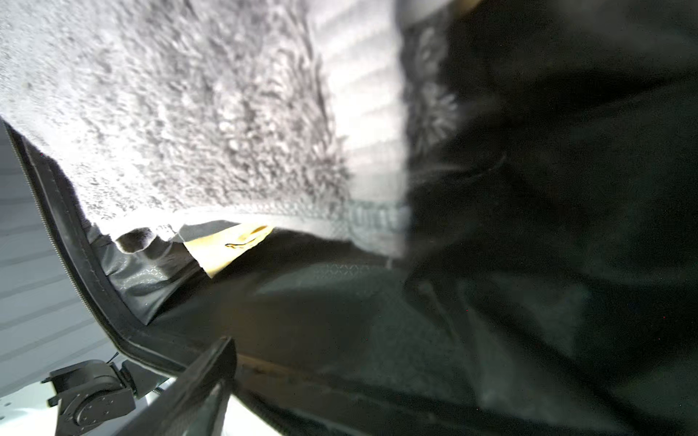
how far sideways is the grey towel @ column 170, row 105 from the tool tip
4.3 cm to the left, more or less.
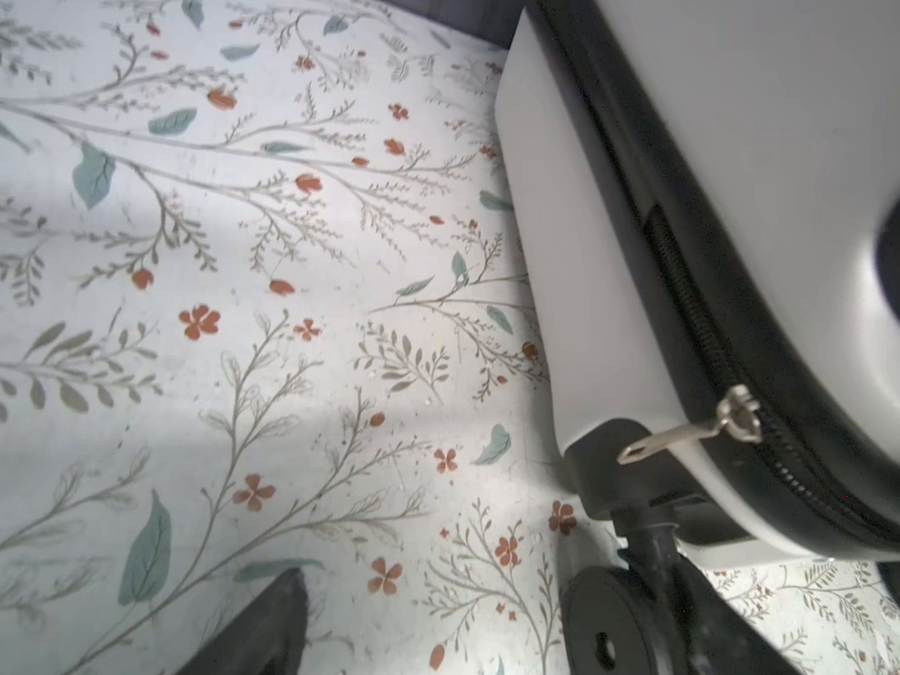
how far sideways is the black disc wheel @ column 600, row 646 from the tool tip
4.9 cm to the right, more or less.
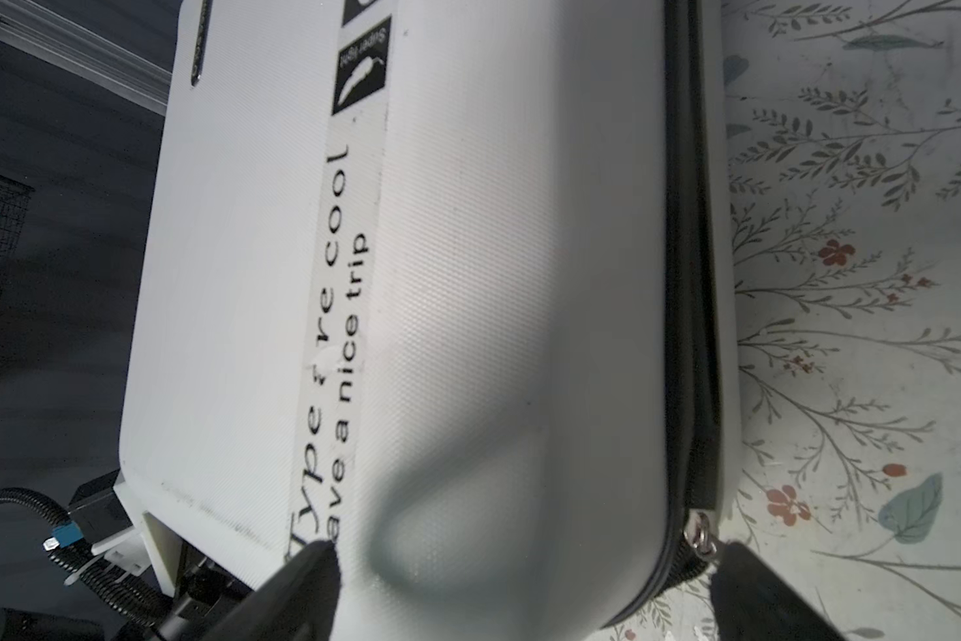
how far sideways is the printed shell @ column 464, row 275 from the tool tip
1.2 cm to the left, more or less.
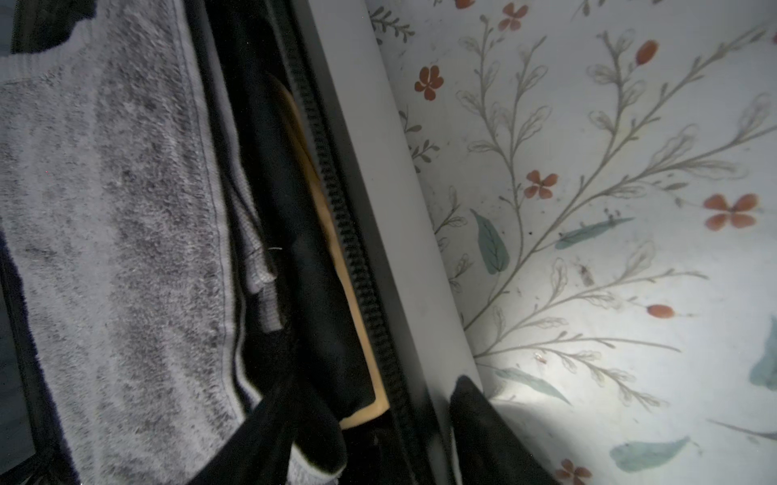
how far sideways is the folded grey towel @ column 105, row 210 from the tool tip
11.5 cm to the left, more or less.
